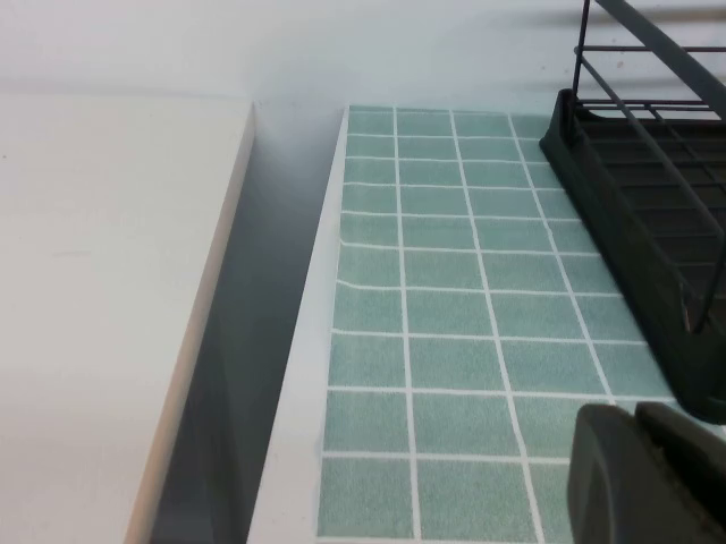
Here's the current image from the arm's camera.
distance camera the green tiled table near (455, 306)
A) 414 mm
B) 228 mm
A)

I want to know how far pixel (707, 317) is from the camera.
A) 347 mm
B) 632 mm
A)

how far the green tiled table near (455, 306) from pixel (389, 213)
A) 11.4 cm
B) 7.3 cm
A)

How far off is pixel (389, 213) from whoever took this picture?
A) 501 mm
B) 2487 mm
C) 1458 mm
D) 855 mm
A)

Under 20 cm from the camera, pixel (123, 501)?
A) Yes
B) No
B)

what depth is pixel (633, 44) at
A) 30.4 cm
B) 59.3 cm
B)

